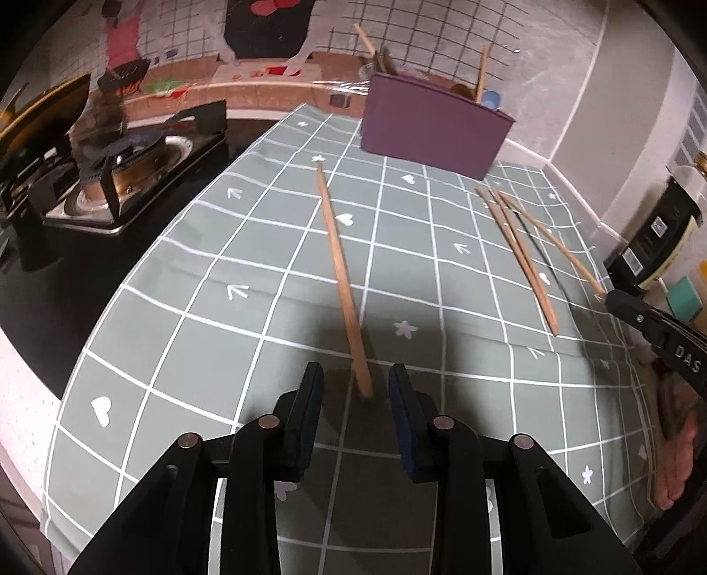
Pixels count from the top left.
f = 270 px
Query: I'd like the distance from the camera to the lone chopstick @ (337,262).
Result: 17.5 centimeters.
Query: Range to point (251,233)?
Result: 18.1 centimeters.
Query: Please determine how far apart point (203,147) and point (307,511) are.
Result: 33.5 centimeters.
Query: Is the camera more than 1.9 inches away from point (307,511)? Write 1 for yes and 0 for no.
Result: 1
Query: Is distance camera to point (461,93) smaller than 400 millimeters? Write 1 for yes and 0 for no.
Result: 1
